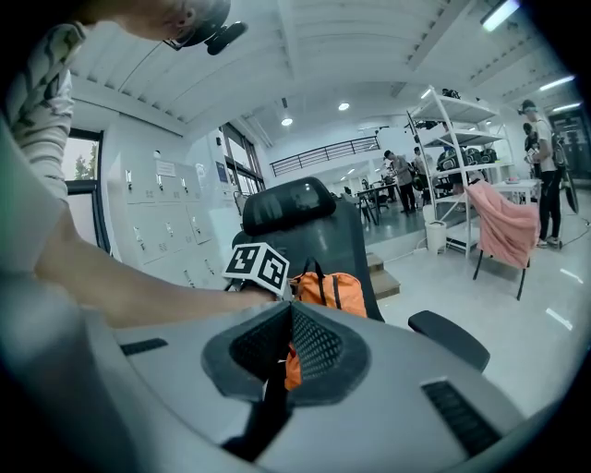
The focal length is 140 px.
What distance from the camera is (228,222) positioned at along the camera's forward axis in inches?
71.93

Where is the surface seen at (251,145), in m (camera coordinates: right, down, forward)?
(-1.552, -3.346, 4.630)

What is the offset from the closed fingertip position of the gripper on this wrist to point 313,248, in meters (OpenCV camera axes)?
(0.086, 0.003, 0.428)

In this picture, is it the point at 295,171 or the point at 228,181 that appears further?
the point at 295,171

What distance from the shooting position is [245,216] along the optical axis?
501mm

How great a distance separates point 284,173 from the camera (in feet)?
15.25

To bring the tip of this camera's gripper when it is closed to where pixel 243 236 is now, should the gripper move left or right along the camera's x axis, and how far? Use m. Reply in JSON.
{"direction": "left", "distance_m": 0.196}

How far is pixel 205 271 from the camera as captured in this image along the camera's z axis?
1.26 m

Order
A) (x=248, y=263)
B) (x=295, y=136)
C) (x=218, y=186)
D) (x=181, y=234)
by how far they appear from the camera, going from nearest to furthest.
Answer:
(x=248, y=263) → (x=181, y=234) → (x=218, y=186) → (x=295, y=136)

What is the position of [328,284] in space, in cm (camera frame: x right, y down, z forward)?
(10.5, 14.7, 39.5)

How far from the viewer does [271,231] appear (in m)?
0.55

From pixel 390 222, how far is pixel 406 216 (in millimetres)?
445

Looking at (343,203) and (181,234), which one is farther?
(181,234)

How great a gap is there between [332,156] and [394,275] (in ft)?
14.15

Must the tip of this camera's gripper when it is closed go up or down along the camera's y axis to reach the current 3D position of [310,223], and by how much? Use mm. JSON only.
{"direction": "up", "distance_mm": 98}

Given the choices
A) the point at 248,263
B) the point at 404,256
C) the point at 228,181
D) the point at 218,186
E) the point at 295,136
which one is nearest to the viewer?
the point at 248,263

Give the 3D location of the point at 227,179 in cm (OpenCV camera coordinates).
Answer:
(-143.0, -120.2, 279.0)

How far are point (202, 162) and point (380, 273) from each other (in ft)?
10.44

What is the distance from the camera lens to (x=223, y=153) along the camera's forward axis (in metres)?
2.76

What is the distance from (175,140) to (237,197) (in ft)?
5.63

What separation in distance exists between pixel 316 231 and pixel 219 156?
10.293 feet

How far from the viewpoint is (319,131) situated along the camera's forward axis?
13.771 ft

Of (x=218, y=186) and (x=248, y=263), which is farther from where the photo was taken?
(x=218, y=186)

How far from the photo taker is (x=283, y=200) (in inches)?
20.40

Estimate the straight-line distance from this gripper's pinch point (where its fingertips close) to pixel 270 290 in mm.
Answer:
108

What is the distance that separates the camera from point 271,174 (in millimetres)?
4710

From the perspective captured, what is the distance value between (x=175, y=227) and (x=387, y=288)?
200.1 centimetres
